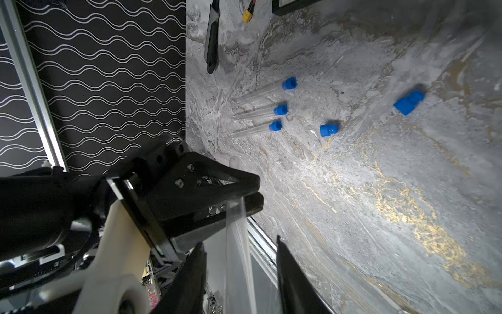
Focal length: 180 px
How far vertically does the test tube seen at (279,110) sit from the gripper's forward line, in the gripper's own frame? -> Up: 1.7 cm
How far left or right, up or down, and forward or back must the fingertips move to reach the blue stopper seen at (290,83)? -> Right: 7.0 cm; up: 5.8 cm; forward: 22.8 cm
distance from camera to the test tube seen at (279,110)? -> 29.6 cm
